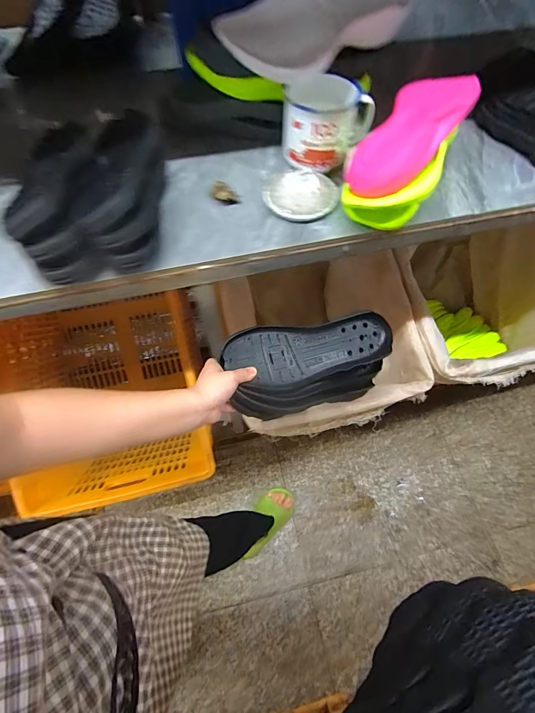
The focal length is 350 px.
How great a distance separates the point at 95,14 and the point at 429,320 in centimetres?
99.7

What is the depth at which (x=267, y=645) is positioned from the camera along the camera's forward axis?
102.8 centimetres

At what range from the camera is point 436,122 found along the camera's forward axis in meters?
0.430

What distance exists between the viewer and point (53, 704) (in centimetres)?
26.5

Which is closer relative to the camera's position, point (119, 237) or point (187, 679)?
point (119, 237)

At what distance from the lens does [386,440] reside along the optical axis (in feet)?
4.293

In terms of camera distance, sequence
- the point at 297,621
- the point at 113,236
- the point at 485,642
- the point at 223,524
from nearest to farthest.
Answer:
the point at 485,642 → the point at 113,236 → the point at 223,524 → the point at 297,621

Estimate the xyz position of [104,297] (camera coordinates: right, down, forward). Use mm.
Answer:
(-220, -79, 477)

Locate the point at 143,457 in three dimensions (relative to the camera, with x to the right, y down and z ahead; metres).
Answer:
(-0.379, 0.309, 1.082)

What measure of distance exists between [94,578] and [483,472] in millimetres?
1291

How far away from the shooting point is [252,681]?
99.2 centimetres

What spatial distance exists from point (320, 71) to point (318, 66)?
0.037ft

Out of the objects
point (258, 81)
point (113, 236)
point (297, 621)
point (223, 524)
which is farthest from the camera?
point (297, 621)

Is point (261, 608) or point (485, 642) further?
point (261, 608)

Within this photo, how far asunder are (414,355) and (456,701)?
757 millimetres

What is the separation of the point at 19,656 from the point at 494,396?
61.78 inches

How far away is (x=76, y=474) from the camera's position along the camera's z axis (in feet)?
3.305

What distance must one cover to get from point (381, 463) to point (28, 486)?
109.1 centimetres

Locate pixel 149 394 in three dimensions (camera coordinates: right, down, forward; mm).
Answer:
(-143, 46, 430)

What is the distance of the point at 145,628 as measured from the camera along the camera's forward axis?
0.470 meters

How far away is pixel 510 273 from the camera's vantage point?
1.139m

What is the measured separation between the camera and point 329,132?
1.615 feet

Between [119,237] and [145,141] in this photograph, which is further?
[145,141]
